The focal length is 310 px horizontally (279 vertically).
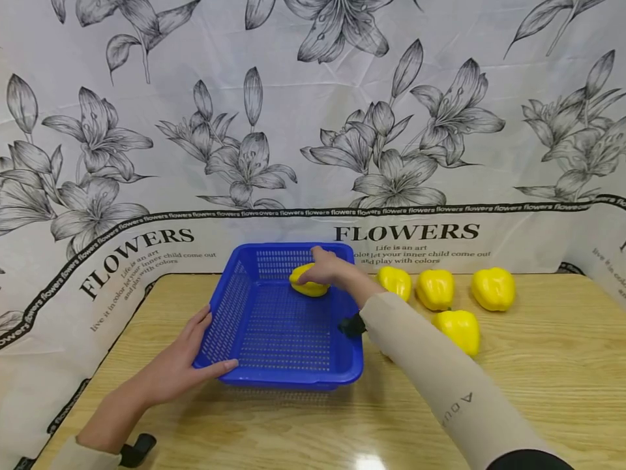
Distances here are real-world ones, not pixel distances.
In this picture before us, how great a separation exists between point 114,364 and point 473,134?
0.80 m

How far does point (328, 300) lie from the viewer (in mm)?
672

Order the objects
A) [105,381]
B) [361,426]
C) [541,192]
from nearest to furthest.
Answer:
[361,426], [105,381], [541,192]

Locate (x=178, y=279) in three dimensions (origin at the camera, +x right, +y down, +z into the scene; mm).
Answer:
(-341, 125, 776)

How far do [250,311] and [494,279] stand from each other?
1.635ft

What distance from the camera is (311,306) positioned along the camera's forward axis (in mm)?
669

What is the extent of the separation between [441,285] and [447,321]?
0.307 feet

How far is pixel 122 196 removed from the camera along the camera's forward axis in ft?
2.03

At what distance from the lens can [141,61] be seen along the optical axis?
19.21 inches

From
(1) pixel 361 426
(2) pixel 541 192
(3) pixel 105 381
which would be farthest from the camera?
(2) pixel 541 192

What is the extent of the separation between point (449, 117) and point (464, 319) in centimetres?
38.2

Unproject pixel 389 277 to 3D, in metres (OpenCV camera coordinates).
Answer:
(0.155, 0.095, 0.654)

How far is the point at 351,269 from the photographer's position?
0.48 meters

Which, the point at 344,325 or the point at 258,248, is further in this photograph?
the point at 258,248

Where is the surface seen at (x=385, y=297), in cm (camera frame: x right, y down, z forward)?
(9.6, 9.1, 42.3)

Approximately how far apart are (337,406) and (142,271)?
0.54 meters

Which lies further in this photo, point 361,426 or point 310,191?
point 310,191

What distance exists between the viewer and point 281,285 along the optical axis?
727 millimetres

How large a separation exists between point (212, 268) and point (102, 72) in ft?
1.59

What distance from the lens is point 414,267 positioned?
744mm

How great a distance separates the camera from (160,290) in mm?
752

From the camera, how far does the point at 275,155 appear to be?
591mm
